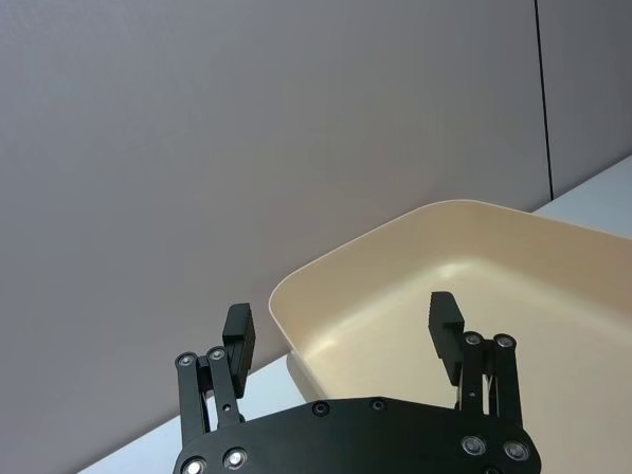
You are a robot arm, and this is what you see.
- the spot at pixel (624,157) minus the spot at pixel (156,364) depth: 229 millimetres
